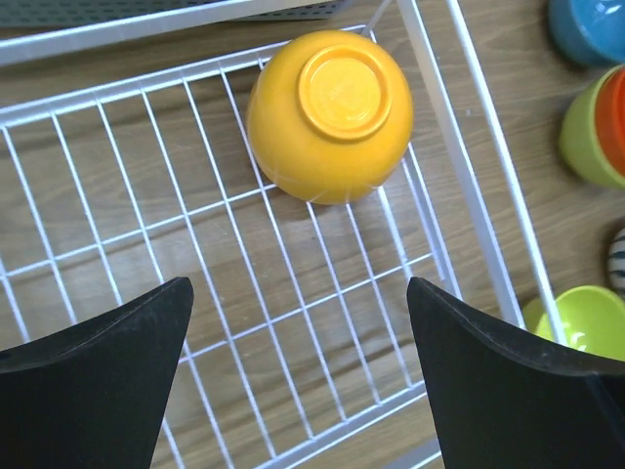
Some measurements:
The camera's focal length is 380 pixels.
Operator: Which one is farther, camera-wise: the blue bowl at x=587, y=38 or the yellow bowl at x=330, y=107?
Robot: blue bowl
Operator: Edge to edge, how wide is the yellow bowl at x=330, y=107 in cm? Number only.
Robot: 9.8
